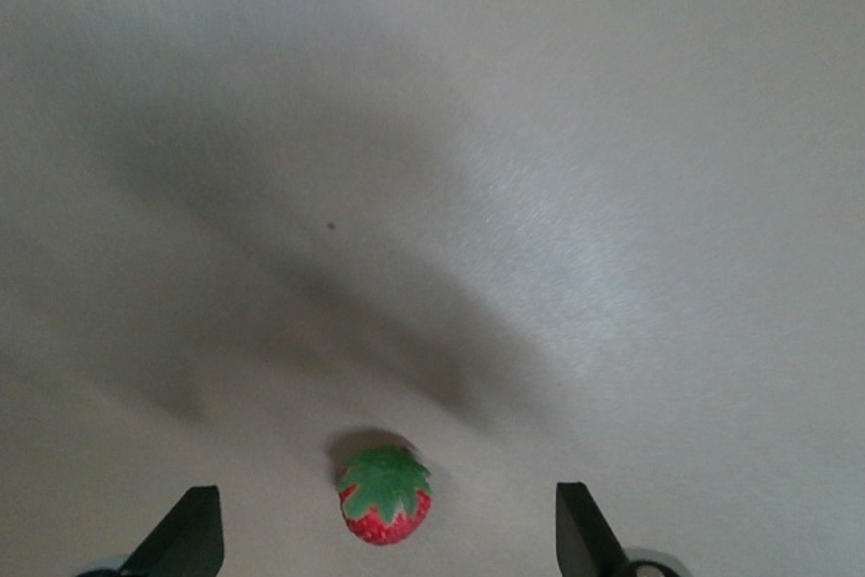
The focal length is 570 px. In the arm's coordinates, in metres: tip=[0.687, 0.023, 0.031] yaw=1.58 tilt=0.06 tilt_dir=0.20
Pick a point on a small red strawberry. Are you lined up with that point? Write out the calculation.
Small red strawberry: pixel (383, 486)
Going straight down, the gripper lands at: (392, 465)
Offset right in the image ≈ -0.003 m
Offset up in the image ≈ -0.005 m
Image right, in the arm's axes = (cos(yaw), sin(yaw)) = (cos(1.58), sin(1.58)) = (-0.009, 1.000)
Image up, in the arm's axes = (-sin(yaw), cos(yaw)) = (-1.000, -0.009)
Move = offset right × image right + offset up × image up = -0.003 × (-0.009, 1.000) + (-0.005) × (-1.000, -0.009) = (0.005, -0.003) m
New position = tip + move = (0.687, 0.023) + (0.005, -0.003) = (0.692, 0.020) m
Distance to move = √(0.005² + (-0.003)²) = 0.006 m
Lined up (within 0.02 m)? 0.006 < 0.02, so yes
